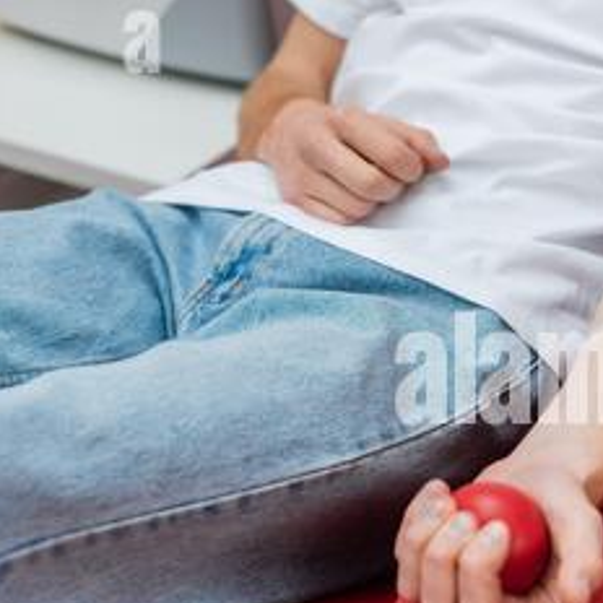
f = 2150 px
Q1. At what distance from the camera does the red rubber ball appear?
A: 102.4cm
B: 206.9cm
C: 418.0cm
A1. A

